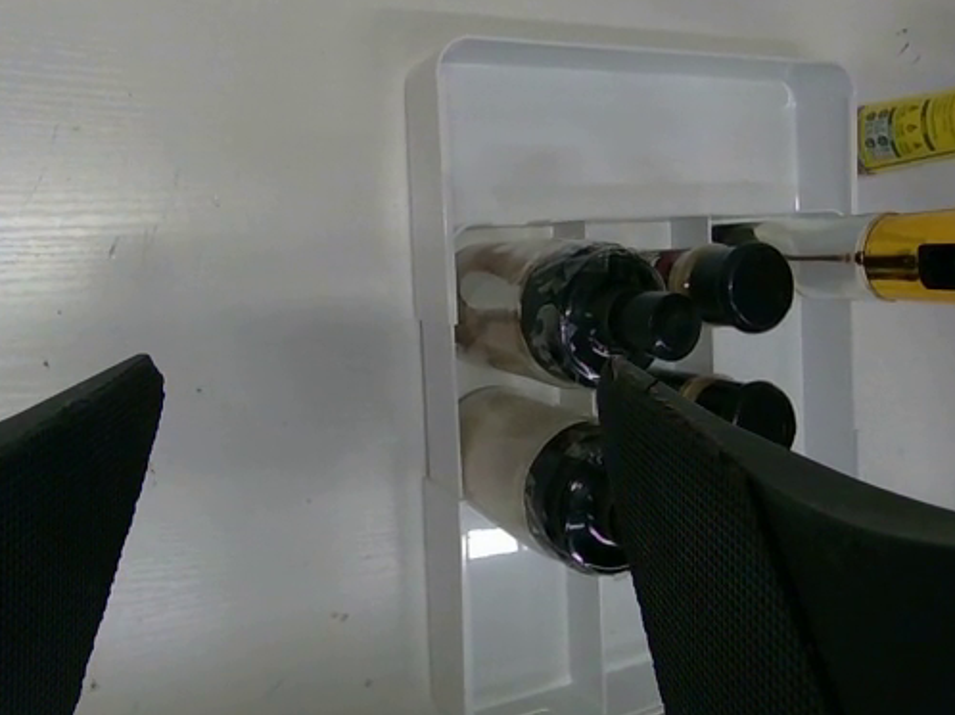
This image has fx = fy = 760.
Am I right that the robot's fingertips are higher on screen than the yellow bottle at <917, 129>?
No
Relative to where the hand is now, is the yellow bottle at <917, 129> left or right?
Right
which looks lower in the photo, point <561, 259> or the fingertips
The fingertips
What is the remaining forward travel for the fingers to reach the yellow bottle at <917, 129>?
24.9 centimetres
